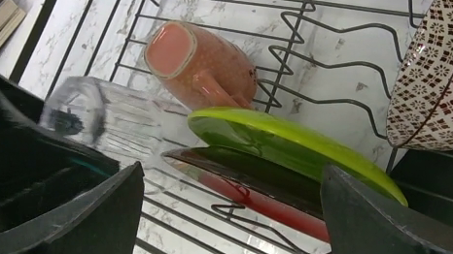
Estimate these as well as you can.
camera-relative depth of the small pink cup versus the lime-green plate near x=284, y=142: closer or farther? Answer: farther
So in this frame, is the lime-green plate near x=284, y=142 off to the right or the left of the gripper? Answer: right
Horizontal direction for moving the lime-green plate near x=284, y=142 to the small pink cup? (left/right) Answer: left
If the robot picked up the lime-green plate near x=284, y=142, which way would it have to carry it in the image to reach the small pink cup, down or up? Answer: up
